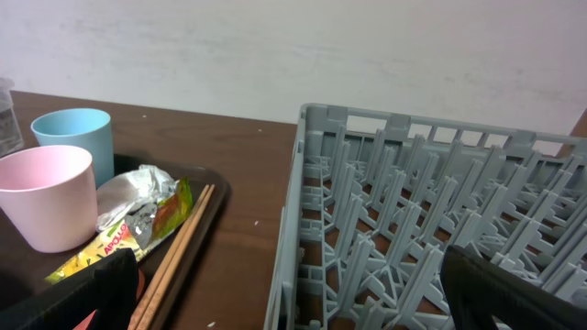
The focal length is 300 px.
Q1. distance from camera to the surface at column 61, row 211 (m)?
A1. 0.249 m.

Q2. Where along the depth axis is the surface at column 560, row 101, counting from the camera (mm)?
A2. 561 mm.

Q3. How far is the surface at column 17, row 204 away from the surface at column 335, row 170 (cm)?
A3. 33.7 cm.

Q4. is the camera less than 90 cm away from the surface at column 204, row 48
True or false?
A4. True.

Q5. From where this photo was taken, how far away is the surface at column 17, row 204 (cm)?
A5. 23.6 cm.

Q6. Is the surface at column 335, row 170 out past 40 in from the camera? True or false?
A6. False.

